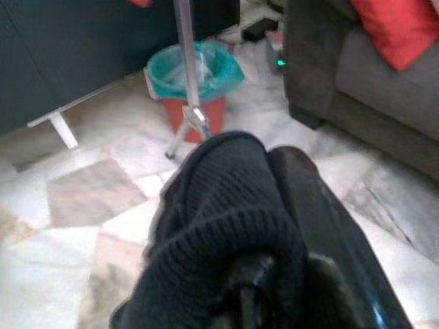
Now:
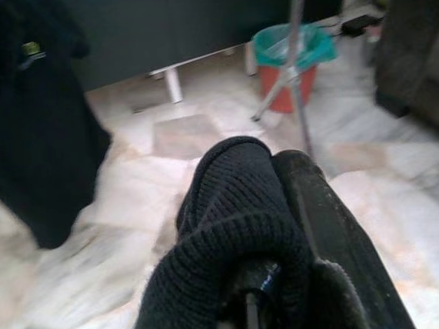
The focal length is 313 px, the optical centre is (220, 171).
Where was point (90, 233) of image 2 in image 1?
out of view
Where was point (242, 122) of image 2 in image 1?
[156, 162]
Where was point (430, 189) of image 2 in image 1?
[362, 207]
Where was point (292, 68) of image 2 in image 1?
[198, 110]
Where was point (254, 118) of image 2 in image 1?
[168, 156]
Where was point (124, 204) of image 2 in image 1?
[22, 308]
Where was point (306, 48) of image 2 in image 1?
[209, 73]
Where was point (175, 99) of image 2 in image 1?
[70, 145]
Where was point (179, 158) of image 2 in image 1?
[86, 224]
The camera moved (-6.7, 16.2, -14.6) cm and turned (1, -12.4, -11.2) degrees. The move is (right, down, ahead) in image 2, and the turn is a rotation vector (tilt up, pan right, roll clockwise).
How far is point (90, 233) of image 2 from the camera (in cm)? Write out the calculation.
Match in image 1: out of view, so can't triangulate
Estimated depth ≈ 94.3 cm
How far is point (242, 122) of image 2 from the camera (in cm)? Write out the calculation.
Match in image 1: (156, 162)
Lens distortion: small
Without the rotation = (156, 162) rotated by (-1, 12.4, 11.2) degrees = (227, 162)
Disparity in y = 162 - 122 = 40 px
Pixels from centre = 162 - 171 = -9 px
Depth = (focal length * move down - pixels from centre * move ahead) / disparity = (313 * 16.2 - (-9) * (-14.6)) / 40 = (5070.6 - 131.4) / 40 = 4939.2 / 40 = 123.5 cm
